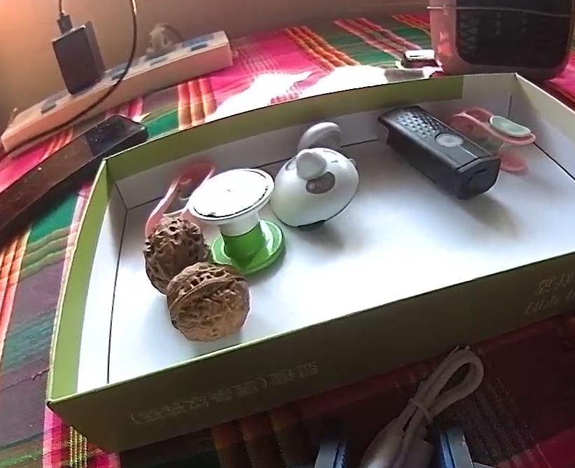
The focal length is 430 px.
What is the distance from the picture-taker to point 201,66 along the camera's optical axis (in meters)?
0.395

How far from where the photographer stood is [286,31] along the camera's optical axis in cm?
48.6

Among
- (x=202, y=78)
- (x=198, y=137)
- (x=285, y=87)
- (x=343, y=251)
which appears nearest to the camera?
(x=343, y=251)

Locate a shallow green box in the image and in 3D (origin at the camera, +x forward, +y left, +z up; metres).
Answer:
[322,379], at (0.121, -0.010, -0.042)

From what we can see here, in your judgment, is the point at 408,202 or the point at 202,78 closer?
the point at 408,202

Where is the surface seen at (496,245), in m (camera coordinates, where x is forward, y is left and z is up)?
(0.164, -0.086, -0.003)

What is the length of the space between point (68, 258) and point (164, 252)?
98mm

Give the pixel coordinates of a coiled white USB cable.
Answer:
(399, 449)

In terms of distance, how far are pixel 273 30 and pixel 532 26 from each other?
32.6 cm

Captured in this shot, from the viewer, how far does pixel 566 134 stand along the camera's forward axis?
0.188m

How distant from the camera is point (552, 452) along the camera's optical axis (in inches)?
3.85

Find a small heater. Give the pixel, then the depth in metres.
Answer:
(504, 1), 0.255 metres

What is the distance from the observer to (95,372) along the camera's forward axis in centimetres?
13.8

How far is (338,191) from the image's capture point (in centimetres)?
18.0

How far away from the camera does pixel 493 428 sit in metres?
0.109

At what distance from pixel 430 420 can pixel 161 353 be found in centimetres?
9.8

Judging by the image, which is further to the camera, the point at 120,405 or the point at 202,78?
the point at 202,78

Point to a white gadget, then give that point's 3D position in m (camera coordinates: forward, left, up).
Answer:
[315, 186], at (0.182, -0.011, 0.020)

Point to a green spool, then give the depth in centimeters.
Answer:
(242, 225), 16.5 centimeters

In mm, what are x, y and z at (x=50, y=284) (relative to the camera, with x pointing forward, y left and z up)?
(206, 128, -19)

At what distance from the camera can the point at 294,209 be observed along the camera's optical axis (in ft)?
0.607

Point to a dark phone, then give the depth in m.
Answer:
[50,183], 0.271 m

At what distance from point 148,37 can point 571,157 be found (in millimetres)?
510
